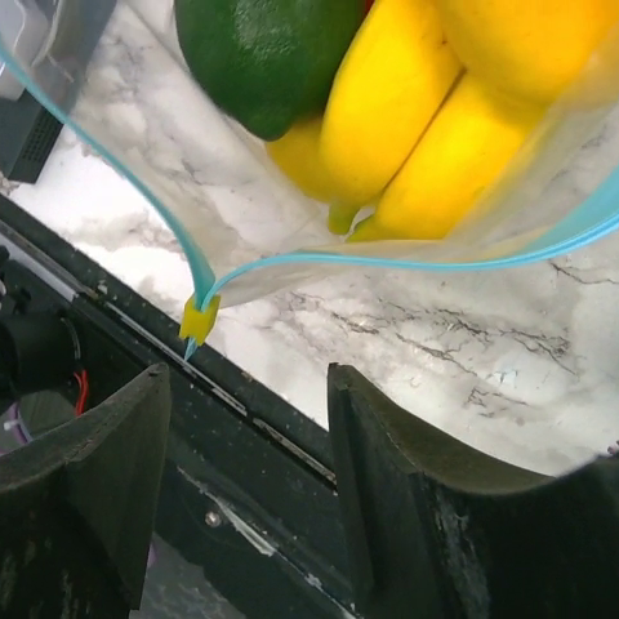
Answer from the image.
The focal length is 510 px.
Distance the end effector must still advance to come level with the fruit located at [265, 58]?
6.3 cm
